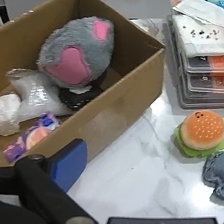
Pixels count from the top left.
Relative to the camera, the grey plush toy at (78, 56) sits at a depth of 0.297 m.
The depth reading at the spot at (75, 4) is 0.347 m.
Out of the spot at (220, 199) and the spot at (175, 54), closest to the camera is the spot at (220, 199).
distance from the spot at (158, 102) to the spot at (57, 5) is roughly 0.182 m
